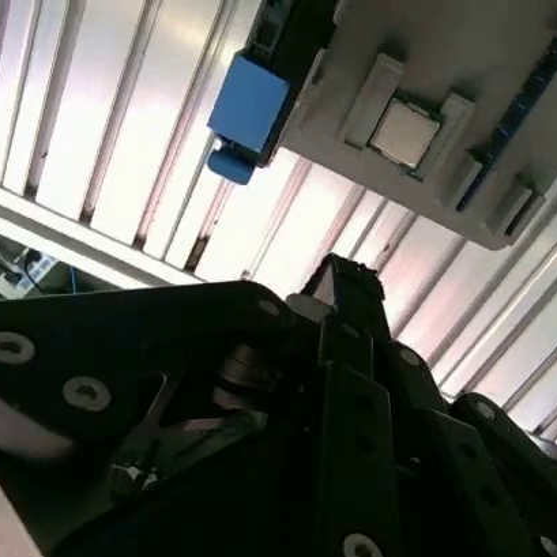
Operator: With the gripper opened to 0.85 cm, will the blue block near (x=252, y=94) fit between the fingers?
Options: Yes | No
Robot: No
